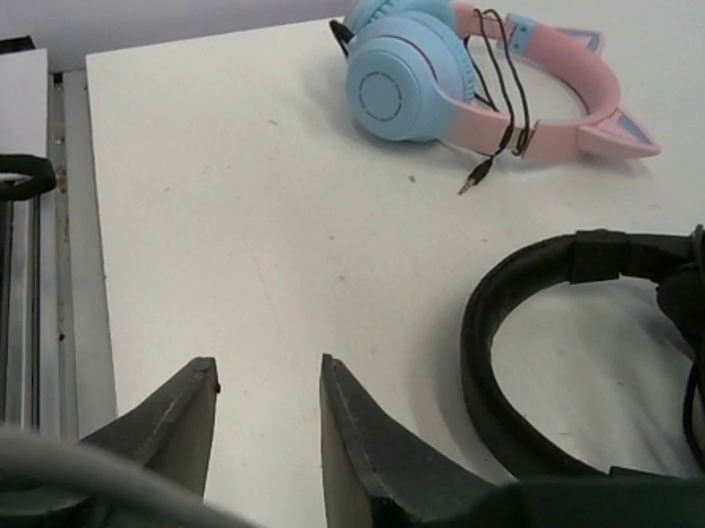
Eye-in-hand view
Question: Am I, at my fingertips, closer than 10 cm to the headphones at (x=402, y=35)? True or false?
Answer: false

